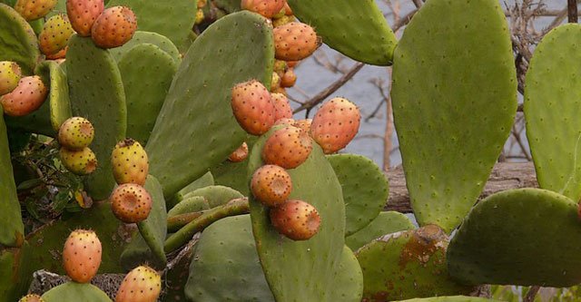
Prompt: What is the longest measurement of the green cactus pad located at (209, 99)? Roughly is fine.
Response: 0.3 meters.

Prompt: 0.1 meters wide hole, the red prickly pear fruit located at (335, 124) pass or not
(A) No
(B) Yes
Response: (B)

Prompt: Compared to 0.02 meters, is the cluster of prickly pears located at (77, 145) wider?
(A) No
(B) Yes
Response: (B)

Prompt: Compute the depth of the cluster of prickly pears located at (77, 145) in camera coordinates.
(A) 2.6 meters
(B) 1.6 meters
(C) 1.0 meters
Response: (A)

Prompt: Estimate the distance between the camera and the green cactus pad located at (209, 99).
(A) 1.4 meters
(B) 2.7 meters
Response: (B)

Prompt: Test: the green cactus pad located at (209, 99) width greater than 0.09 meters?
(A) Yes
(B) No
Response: (A)

